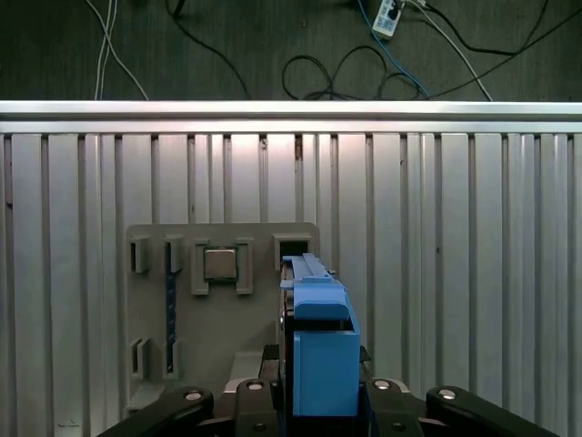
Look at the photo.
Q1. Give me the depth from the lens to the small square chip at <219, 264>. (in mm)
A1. about 383 mm

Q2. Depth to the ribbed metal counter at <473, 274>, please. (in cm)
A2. about 42.0 cm

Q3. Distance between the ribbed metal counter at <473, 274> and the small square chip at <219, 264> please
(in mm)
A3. about 292 mm

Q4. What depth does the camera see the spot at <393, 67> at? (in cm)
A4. about 125.5 cm

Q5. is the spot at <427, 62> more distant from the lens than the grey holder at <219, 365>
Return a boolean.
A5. true

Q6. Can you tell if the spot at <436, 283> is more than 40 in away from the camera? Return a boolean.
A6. false

